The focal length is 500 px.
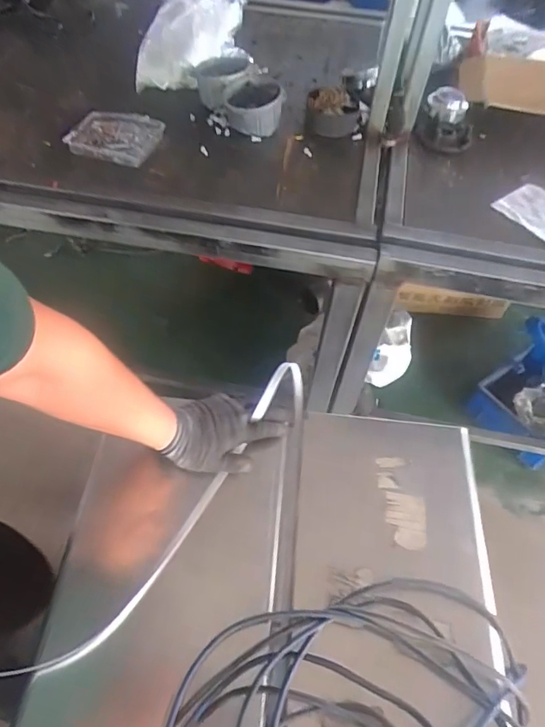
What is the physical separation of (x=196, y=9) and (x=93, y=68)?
0.321 m

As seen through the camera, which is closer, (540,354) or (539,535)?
(539,535)

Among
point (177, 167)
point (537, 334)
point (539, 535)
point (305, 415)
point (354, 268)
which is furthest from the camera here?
point (537, 334)

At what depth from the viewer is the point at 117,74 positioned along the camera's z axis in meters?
1.285

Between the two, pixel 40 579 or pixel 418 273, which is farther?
pixel 418 273

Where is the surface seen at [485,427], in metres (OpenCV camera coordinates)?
(0.631, 0.188, 1.467)

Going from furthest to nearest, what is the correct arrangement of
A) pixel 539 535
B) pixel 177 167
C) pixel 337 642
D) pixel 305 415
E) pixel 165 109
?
pixel 539 535, pixel 165 109, pixel 177 167, pixel 305 415, pixel 337 642

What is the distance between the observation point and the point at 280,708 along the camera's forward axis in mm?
551

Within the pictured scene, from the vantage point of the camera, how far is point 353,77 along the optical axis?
118.0 centimetres

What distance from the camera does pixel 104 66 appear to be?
1.320m

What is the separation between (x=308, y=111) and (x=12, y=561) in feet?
3.503

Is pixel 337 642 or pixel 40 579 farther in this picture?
pixel 40 579

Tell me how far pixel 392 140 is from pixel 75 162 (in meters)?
0.677

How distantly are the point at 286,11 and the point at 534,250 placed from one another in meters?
1.129

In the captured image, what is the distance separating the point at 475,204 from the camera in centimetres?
100.4

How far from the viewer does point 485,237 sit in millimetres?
935

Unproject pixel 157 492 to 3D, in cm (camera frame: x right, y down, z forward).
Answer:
(-16.2, 18.3, 70.1)

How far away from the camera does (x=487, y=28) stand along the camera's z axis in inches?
54.01

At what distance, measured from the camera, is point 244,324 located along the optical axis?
1807 millimetres

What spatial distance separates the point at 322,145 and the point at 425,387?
791mm

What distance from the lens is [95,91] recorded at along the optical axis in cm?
119.7

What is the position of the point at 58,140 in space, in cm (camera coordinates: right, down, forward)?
(-45.2, -47.1, 104.8)

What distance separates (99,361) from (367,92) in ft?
3.371
